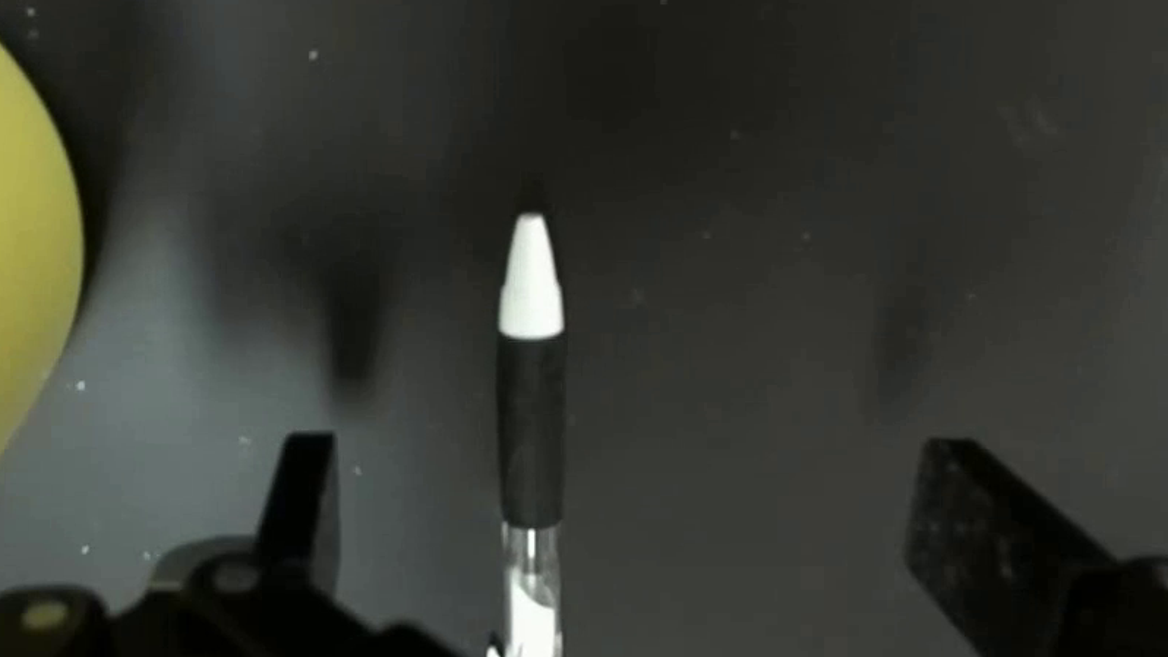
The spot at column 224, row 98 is 0.0 inches above the work surface.
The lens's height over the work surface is 6.8 inches.
